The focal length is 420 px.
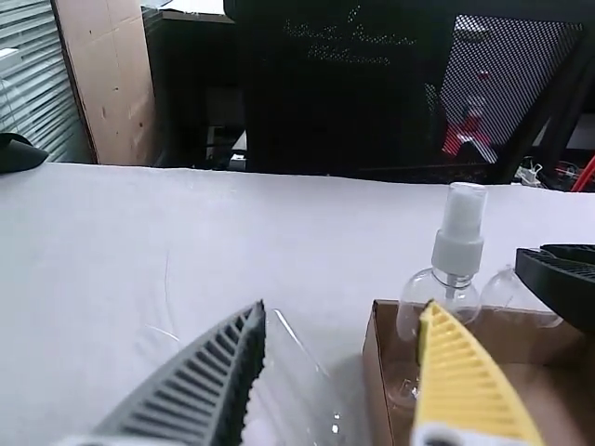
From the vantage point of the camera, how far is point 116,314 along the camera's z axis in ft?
1.123

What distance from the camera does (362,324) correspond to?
345mm

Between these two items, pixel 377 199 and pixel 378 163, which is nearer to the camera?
pixel 377 199

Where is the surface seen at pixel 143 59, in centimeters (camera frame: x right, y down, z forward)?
(-60.0, -63.7, 162.9)

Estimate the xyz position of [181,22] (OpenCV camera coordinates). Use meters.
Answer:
(-0.535, -0.925, 1.928)

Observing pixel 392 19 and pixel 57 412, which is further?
pixel 392 19

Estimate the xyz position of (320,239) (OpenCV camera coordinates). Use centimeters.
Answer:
(2.3, 1.5, 44.0)

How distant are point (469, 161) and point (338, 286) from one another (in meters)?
0.450

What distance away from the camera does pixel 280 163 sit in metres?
0.725

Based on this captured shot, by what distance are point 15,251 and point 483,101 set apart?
0.641 meters

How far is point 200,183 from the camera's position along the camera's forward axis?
52.4cm

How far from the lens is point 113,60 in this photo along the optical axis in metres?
1.388

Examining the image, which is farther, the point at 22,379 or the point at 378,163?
the point at 378,163

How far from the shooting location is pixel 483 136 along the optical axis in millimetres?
684

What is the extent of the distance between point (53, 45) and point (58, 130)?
216 mm

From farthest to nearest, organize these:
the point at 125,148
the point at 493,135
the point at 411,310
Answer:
the point at 125,148 > the point at 493,135 > the point at 411,310

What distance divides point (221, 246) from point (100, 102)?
44.18 inches

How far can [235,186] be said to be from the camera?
0.524 meters

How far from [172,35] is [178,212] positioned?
5.806 feet

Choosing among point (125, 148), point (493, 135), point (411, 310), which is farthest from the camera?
point (125, 148)

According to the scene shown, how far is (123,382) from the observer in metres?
0.291

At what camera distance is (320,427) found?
27.2cm

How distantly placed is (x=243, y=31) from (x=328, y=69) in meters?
0.130
